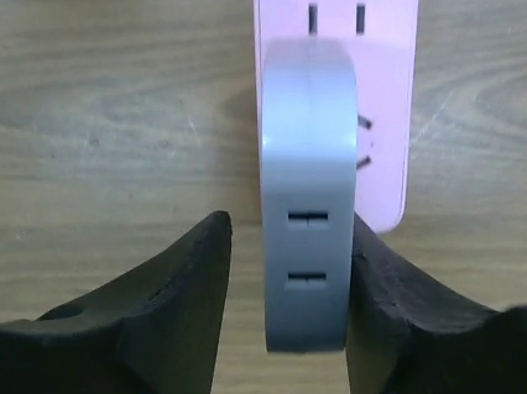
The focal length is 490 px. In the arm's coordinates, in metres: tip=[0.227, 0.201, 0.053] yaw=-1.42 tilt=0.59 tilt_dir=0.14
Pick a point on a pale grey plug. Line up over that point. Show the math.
Pale grey plug: at (306, 142)
Going straight down, the gripper lands at: (282, 221)
Gap right in the picture ≈ 0.007 m
Gap up in the picture ≈ 0.039 m
Picture right, in the arm's axes = (cos(yaw), sin(yaw)) = (cos(-1.42), sin(-1.42)) = (0.150, -0.989)
Picture up, in the arm's axes = (-sin(yaw), cos(yaw)) = (0.989, 0.150)
Move = gap right × picture right + gap up × picture up = 0.007 × (0.150, -0.989) + 0.039 × (0.989, 0.150) = (0.040, -0.001) m
Target = tip + move = (0.227, 0.201) + (0.040, -0.001) = (0.267, 0.200) m
Distance to move = √(0.040² + (-0.001)²) = 0.040 m
Lined up already (within 0.02 m)? 0.040 ≥ 0.02, so no
